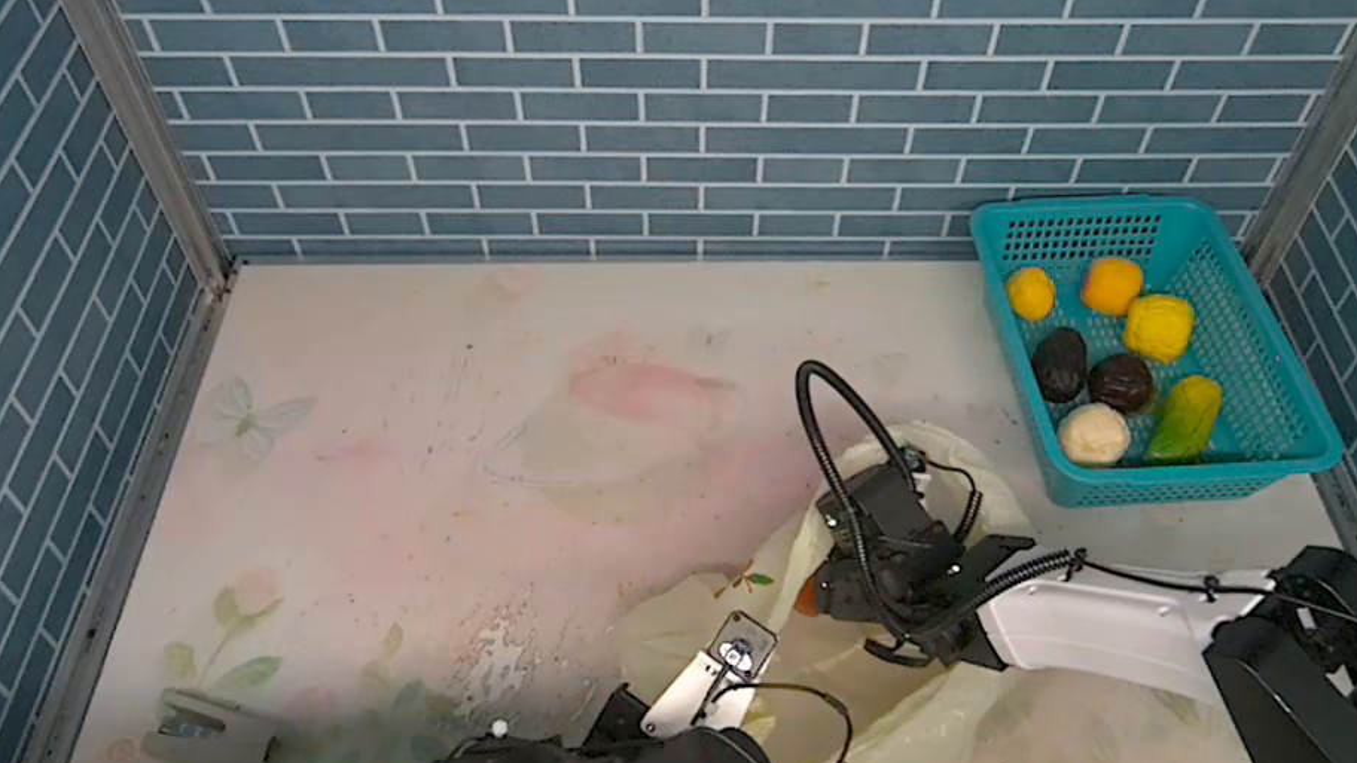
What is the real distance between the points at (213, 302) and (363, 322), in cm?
21.2
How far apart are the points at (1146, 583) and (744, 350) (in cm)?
62.3
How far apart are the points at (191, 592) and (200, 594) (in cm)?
1.1
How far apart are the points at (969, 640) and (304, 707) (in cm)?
55.4
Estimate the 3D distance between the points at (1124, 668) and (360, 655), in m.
0.634
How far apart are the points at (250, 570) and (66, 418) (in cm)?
21.7
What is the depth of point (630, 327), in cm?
118.1
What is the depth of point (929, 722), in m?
0.719
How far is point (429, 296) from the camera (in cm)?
122.3
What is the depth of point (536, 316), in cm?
119.6
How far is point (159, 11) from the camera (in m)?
1.036
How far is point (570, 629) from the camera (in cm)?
95.5
